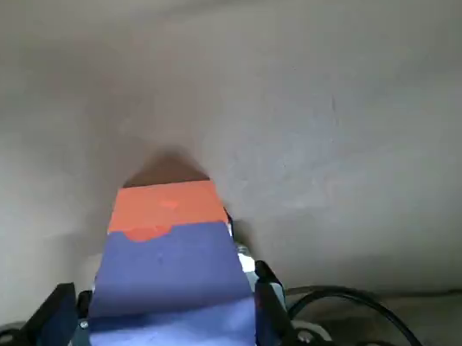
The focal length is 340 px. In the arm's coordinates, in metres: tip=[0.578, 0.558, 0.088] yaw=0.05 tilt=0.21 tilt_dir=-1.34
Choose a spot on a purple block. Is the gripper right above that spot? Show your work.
Purple block: at (169, 283)
Where the gripper would land: (167, 289)
Offset right in the picture ≈ 0.002 m
Offset up in the picture ≈ 0.020 m
Picture right, in the arm's axes = (cos(yaw), sin(yaw)) = (cos(0.05), sin(0.05)) = (0.999, 0.050)
Picture up, in the arm's axes = (-sin(yaw), cos(yaw)) = (-0.050, 0.999)
Move = offset right · picture right + offset up · picture up = 0.002 · (0.999, 0.050) + 0.020 · (-0.050, 0.999) = (0.001, 0.020) m
Target = tip + move = (0.578, 0.558) + (0.001, 0.020) = (0.579, 0.578) m
Distance to move = √(0.001² + 0.020²) = 0.02002 m
Lined up (within 0.02 m)? 0.02002 ≥ 0.02, so no
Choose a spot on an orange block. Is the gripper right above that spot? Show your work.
Orange block: at (167, 205)
Where the gripper would land: (167, 289)
Offset right in the picture ≈ 0.000 m
Offset up in the picture ≈ 0.023 m
Picture right, in the arm's axes = (cos(yaw), sin(yaw)) = (cos(0.05), sin(0.05)) = (0.999, 0.050)
Picture up, in the arm's axes = (-sin(yaw), cos(yaw)) = (-0.050, 0.999)
Move = offset right · picture right + offset up · picture up = 0.000 · (0.999, 0.050) + 0.023 · (-0.050, 0.999) = (-0.001, 0.023) m
Target = tip + move = (0.578, 0.558) + (-0.001, 0.023) = (0.577, 0.581) m
Distance to move = √((-0.001)² + 0.023²) = 0.023 m
Lined up (within 0.02 m)? 0.023 ≥ 0.02, so no
